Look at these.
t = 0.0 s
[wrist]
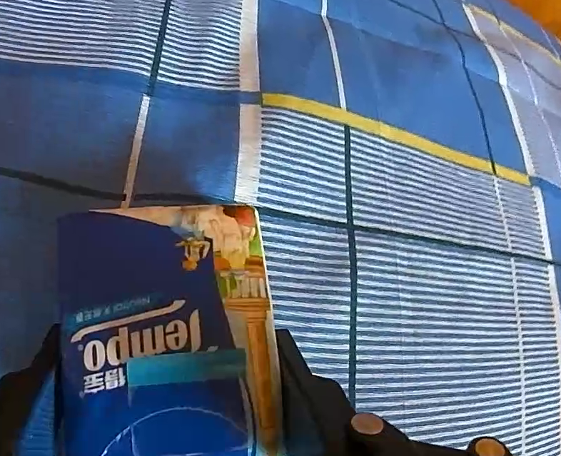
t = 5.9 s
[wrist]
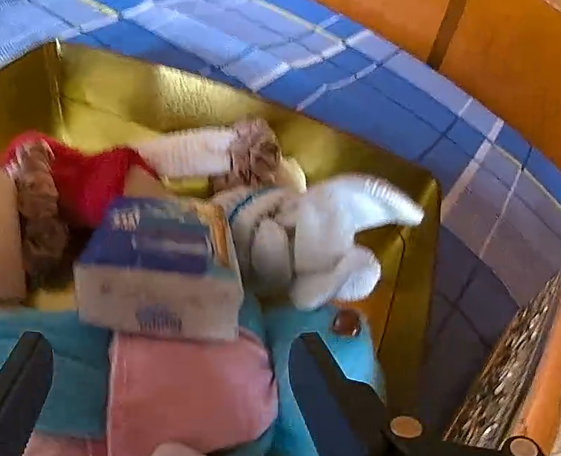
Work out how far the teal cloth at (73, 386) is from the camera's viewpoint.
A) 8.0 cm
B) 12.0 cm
B
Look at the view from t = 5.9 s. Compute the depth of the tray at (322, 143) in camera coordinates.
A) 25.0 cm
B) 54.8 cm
A
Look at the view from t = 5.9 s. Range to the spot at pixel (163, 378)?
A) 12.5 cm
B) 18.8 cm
A
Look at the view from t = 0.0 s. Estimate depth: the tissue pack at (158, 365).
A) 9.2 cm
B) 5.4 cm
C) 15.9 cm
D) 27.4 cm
A
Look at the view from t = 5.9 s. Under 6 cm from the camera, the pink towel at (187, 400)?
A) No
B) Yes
A
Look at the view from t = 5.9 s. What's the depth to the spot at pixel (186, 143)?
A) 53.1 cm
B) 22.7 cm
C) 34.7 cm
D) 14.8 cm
B
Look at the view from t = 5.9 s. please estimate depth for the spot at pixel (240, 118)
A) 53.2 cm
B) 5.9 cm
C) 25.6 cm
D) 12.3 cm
C
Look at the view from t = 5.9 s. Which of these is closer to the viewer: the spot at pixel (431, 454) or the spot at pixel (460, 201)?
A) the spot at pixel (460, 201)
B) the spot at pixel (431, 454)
B
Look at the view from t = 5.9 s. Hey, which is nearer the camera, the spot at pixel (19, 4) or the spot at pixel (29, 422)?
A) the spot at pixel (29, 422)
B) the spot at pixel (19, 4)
A
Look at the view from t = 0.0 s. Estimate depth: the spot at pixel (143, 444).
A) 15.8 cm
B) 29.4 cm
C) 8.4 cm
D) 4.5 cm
C
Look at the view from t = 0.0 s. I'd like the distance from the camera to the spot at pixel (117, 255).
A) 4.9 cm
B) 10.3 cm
B
